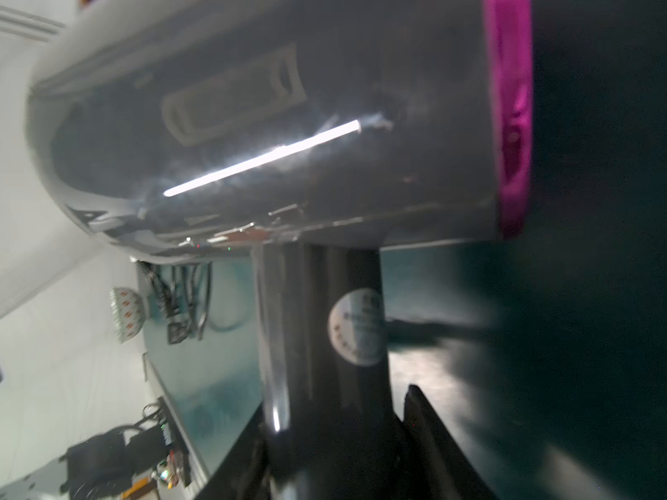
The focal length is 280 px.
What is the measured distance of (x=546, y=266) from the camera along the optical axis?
3.39 inches

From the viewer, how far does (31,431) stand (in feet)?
2.231

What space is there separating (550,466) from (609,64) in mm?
113

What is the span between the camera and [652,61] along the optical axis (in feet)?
0.215

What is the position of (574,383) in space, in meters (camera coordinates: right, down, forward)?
(0.073, 0.037, 0.084)

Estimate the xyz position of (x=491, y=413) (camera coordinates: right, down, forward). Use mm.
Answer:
(58, 56, 104)

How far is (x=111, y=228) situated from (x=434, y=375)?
0.124m

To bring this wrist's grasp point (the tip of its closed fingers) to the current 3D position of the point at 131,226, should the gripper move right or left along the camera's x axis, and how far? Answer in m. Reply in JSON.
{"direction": "left", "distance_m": 0.054}

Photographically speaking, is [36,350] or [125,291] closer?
[125,291]

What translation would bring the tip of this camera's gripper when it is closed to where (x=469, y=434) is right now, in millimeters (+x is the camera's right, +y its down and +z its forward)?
(51, 19, 15)

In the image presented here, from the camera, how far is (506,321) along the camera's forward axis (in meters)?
0.096

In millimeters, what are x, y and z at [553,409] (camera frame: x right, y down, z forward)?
(70, 47, 89)

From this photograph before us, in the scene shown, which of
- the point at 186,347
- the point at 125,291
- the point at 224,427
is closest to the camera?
the point at 224,427

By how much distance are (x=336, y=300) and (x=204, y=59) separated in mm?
53

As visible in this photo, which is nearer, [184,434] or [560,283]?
[560,283]

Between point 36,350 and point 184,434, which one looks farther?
point 36,350

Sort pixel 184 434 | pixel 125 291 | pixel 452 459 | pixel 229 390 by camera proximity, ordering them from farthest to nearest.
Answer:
pixel 125 291, pixel 184 434, pixel 229 390, pixel 452 459

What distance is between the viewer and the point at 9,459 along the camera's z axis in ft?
2.169

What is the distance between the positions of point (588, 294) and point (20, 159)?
94.9 centimetres

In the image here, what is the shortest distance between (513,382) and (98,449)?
2.185 ft

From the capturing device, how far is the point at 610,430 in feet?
0.260

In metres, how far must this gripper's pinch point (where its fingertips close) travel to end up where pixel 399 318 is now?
0.048

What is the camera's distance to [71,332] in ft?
2.313

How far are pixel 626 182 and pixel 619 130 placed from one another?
0.50 inches

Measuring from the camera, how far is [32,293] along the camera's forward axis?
653 millimetres

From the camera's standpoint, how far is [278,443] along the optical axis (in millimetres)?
66

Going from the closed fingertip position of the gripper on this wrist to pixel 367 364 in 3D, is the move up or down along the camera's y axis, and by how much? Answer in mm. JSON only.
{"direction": "up", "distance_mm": 24}
